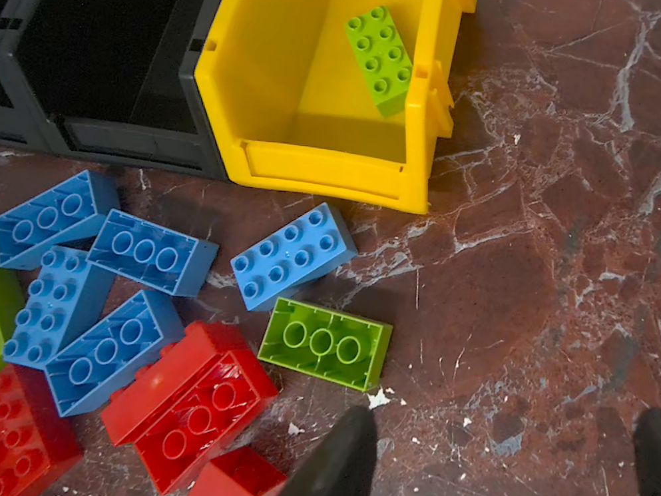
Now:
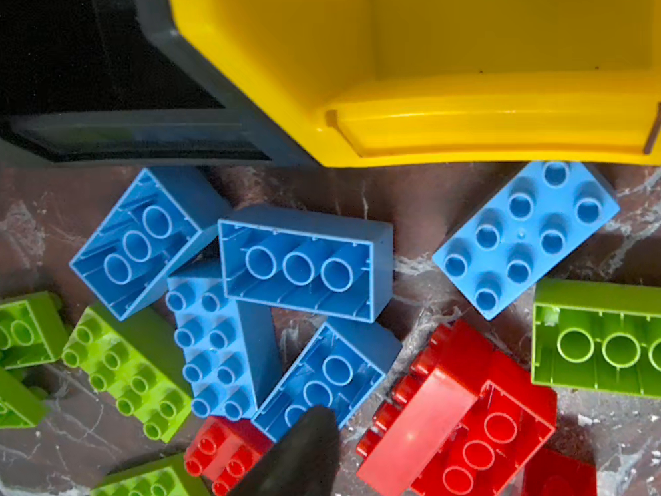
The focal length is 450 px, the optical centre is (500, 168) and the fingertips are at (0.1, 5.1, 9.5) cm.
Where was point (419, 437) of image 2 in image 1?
[162, 382]
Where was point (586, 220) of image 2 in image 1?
[323, 248]
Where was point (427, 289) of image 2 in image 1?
[223, 301]
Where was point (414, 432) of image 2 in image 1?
[160, 377]
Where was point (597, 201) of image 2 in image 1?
[333, 238]
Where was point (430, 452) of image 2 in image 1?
[164, 400]
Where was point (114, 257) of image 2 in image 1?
[26, 222]
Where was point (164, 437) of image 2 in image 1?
out of view
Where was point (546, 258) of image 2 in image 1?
[296, 270]
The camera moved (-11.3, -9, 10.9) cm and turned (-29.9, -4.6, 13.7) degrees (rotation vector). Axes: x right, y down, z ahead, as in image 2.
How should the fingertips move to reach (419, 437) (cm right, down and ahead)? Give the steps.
Same point in image 1: (162, 382)
Lens distortion: small
Without the rotation = (162, 382) rotated by (29.9, 4.6, -13.7) degrees = (276, 187)
Parallax in y = 187 - 437 = -250 px
Pixels from centre = 187 - 168 = 19 px
Depth = (focal length · move down - pixels from centre · move ahead) / parallax = (450 · (-9) - 19 · 10.9) / (-250) = (-4050 - 207.1) / (-250) = -4257.1 / (-250) = 17.0 cm
Right of the camera ≈ -3.1 cm
Down from the camera ≈ 9.5 cm
Offset = (right, down, depth) - fingertips = (-3.1, 9.5, 17.0) - (0.1, 5.1, 9.5) = (-3.2, 4.4, 7.5) cm
Between the fingers? no
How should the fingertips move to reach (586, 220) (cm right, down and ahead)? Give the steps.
Same point in image 1: (323, 248)
Lens distortion: small
Without the rotation = (323, 248) rotated by (29.9, 4.6, -13.7) degrees = (356, 46)
Parallax in x = 356 - 586 = -230 px
Pixels from centre = 356 - 500 = -144 px
Depth = (focal length · move right - pixels from centre · move ahead) / parallax = (450 · (-11.3) - (-144) · 10.9) / (-230) = (-5085 - (-1569.6)) / (-230) = -3515.4 / (-230) = 15.3 cm
Right of the camera ≈ 2.9 cm
Down from the camera ≈ 1.6 cm
Offset = (right, down, depth) - fingertips = (2.9, 1.6, 15.3) - (0.1, 5.1, 9.5) = (2.8, -3.5, 5.8) cm
Between the fingers? no
